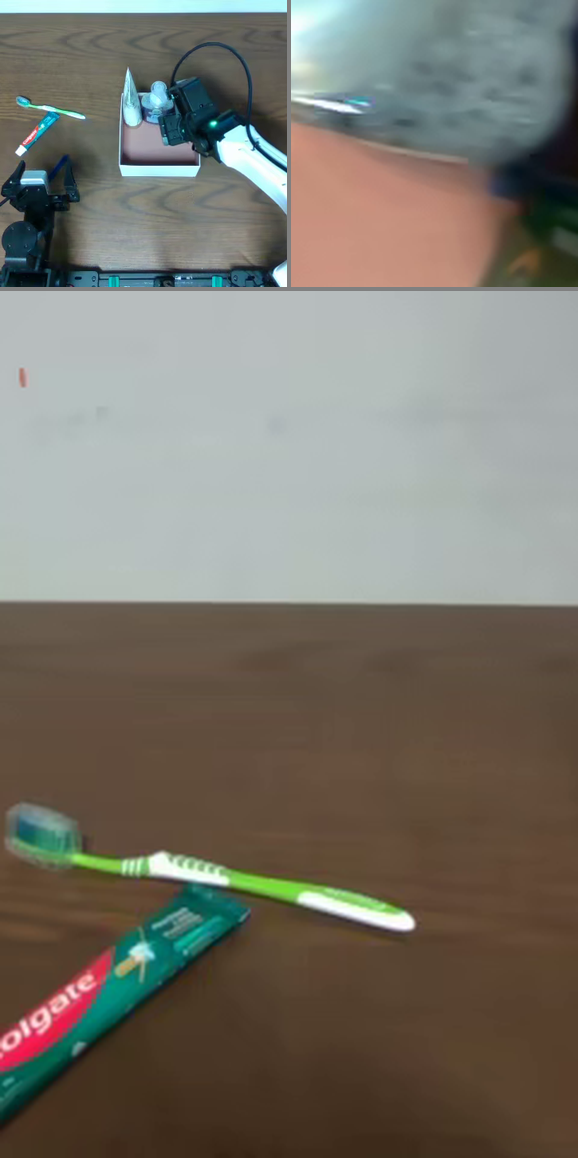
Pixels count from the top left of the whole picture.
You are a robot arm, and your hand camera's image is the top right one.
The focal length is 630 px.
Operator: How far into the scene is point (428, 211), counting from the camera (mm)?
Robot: 188 millimeters
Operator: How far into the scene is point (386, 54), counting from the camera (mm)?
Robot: 78 millimeters
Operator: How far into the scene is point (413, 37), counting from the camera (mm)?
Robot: 79 millimeters
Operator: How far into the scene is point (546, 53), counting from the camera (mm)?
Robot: 90 millimeters
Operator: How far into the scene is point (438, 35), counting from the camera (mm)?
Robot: 82 millimeters
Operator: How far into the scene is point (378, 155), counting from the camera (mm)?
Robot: 193 millimeters
